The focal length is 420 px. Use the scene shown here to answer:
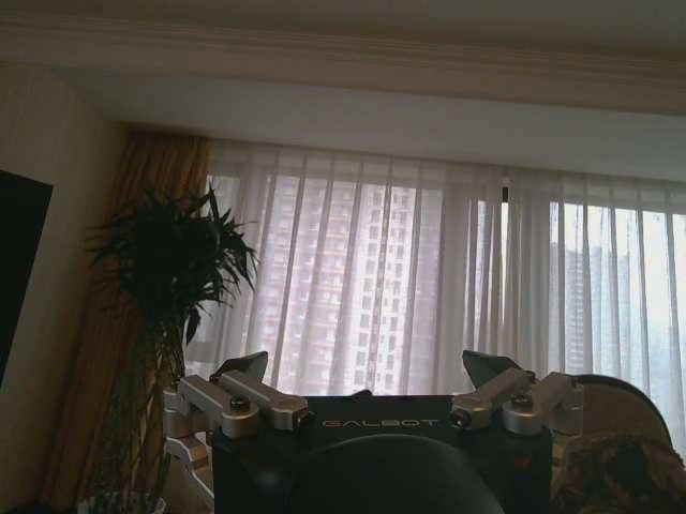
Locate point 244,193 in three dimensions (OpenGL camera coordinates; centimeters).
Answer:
(-67.4, 46.1, -281.2)

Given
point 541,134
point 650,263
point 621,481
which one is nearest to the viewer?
point 621,481

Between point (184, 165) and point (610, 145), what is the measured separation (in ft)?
8.089

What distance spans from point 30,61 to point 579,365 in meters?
3.361

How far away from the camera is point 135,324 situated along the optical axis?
7.868ft

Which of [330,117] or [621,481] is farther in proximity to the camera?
[330,117]

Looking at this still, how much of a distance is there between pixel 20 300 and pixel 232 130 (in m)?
1.422

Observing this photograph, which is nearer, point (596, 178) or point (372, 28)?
point (372, 28)

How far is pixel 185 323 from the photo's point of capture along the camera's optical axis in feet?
6.654

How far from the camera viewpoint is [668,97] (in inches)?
74.07

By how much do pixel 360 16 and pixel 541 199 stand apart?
1.700m

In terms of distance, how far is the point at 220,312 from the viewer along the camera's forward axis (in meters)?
2.639

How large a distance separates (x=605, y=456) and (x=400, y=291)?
1343mm

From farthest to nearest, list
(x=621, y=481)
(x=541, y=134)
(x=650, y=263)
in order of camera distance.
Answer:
(x=650, y=263)
(x=541, y=134)
(x=621, y=481)

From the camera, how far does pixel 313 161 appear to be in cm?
283.6

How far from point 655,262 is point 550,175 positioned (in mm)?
856

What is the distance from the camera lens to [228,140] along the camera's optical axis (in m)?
2.817

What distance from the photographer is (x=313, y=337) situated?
257.9 cm

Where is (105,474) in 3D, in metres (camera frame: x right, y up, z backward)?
(-1.178, -1.041, -2.047)

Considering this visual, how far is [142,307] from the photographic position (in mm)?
1834

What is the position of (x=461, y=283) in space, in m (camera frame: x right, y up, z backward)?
(0.722, -0.131, -2.653)

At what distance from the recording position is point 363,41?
6.347 ft

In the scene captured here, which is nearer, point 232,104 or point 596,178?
point 232,104
